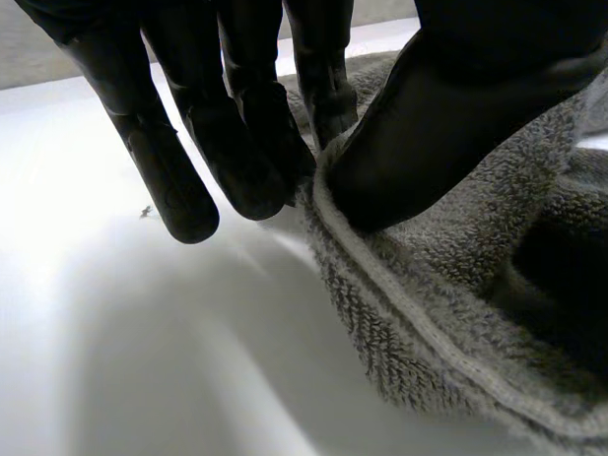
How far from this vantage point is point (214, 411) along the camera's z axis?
17.9 cm

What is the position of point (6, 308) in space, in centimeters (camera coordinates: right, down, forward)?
(-18.2, 5.0, 23.4)

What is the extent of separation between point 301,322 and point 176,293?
8.0 centimetres

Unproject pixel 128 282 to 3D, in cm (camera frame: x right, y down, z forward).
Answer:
(-11.2, 3.5, 24.7)

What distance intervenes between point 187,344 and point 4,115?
43.9cm

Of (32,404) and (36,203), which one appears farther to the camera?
(36,203)

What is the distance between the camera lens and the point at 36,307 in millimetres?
234

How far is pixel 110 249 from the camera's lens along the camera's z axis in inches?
10.66

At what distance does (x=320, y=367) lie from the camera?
193 millimetres

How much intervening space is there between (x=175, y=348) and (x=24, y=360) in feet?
0.270

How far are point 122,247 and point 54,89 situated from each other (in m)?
0.405

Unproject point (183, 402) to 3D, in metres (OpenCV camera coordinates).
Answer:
(-0.058, 0.084, 0.183)

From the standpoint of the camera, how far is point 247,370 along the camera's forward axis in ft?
0.636

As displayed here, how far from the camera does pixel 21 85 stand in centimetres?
55.1

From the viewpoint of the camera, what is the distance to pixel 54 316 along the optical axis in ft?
0.749

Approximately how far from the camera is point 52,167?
36.2cm

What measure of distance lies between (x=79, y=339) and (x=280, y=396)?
0.121 meters

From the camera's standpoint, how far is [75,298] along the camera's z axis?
0.238 meters

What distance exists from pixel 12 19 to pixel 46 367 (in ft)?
1.756

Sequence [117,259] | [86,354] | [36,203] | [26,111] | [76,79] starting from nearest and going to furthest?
[86,354] → [117,259] → [36,203] → [26,111] → [76,79]

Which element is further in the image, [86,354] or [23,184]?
[23,184]

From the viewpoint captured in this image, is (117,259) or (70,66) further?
(70,66)

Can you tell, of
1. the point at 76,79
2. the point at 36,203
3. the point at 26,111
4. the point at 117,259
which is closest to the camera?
the point at 117,259
